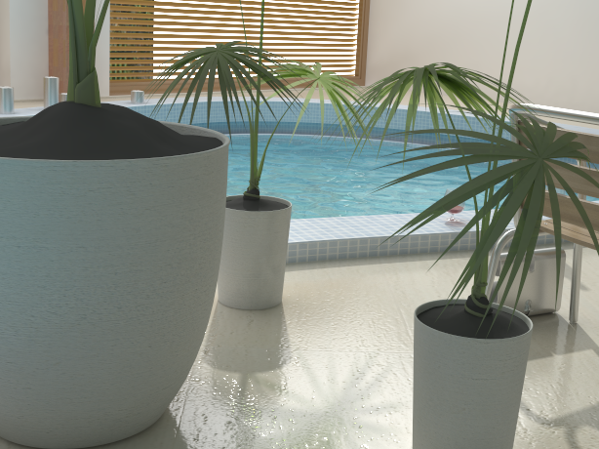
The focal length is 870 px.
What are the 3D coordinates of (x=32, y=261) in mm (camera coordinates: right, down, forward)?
(-495, 67, 1634)

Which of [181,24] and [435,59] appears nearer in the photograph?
[181,24]

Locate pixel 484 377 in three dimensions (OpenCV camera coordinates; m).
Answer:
(0.37, 0.30, 1.71)

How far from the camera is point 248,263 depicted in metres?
2.72

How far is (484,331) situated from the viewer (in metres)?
1.75

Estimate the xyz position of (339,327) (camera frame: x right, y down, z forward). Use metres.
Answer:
(0.12, 0.31, 2.65)

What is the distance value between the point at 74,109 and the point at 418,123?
6.70 meters

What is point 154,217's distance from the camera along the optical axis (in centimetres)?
169

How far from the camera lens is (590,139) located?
214cm

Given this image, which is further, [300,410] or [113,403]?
[300,410]

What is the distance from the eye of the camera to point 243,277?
8.98 feet

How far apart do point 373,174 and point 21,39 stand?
353 cm

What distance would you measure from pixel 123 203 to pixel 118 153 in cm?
12

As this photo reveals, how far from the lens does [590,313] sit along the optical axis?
2.87 meters

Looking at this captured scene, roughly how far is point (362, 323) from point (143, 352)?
105 centimetres

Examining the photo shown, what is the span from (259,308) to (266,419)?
0.75 meters

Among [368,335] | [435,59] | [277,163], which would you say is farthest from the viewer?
[435,59]

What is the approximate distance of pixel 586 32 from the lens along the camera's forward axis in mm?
9548

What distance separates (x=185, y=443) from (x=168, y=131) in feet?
2.27

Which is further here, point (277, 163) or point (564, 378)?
point (277, 163)

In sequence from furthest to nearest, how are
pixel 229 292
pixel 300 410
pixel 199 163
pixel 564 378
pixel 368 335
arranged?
pixel 229 292, pixel 368 335, pixel 564 378, pixel 300 410, pixel 199 163

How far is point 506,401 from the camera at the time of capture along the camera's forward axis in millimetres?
1750

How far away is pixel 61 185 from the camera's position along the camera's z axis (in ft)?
5.25
